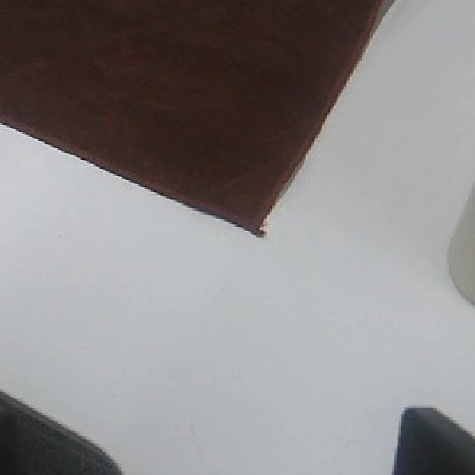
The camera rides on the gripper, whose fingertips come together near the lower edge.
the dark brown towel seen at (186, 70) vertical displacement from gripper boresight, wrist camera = Up: 2.6 cm.
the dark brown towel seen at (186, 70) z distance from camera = 46.5 cm.
